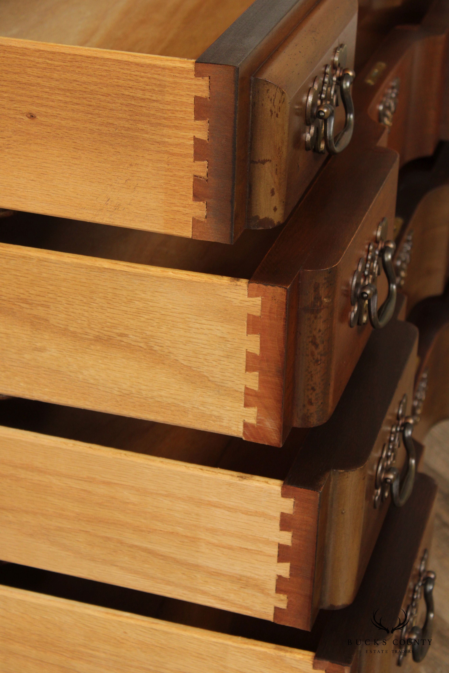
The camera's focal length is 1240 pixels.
| nearest to cam (the brass bail handle at pixel (369,283)|the aged brass hardware at pixel (412,610)) | brass bail handle |
| Euclidean the brass bail handle at pixel (369,283)–the aged brass hardware at pixel (412,610) (m) | 0.239 |
